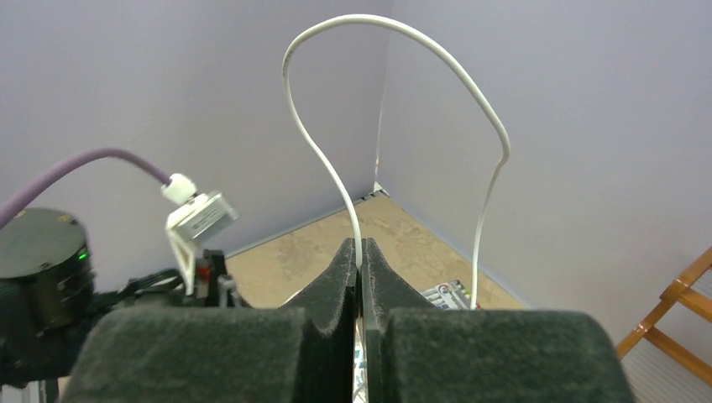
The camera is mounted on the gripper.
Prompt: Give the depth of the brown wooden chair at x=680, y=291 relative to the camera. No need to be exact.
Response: 342 millimetres

